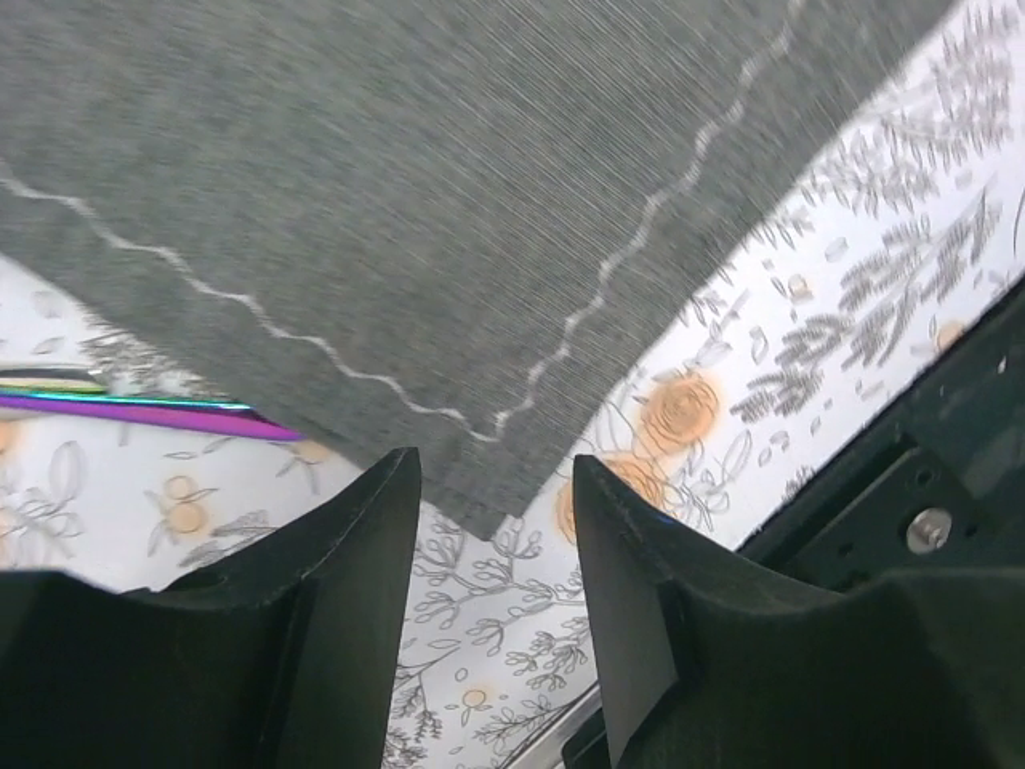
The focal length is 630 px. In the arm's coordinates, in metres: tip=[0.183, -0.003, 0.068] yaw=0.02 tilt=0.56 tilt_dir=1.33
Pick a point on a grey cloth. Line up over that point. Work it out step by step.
Grey cloth: at (418, 177)
Going straight down, the gripper lands at: (469, 389)
Offset right in the picture ≈ -0.014 m
Offset up in the picture ≈ 0.064 m
Picture right, in the arm's axes = (cos(yaw), sin(yaw)) = (cos(0.02), sin(0.02)) = (1.000, 0.020)
Picture up, in the arm's axes = (-sin(yaw), cos(yaw)) = (-0.020, 1.000)
Move = offset right × picture right + offset up × picture up = -0.014 × (1.000, 0.020) + 0.064 × (-0.020, 1.000) = (-0.015, 0.064) m
Goal = tip + move = (0.183, -0.003) + (-0.015, 0.064) = (0.168, 0.061) m
Distance to move = √((-0.015)² + 0.064²) = 0.066 m
Lined up before the move (within 0.02 m)? 0.066 ≥ 0.02, so no
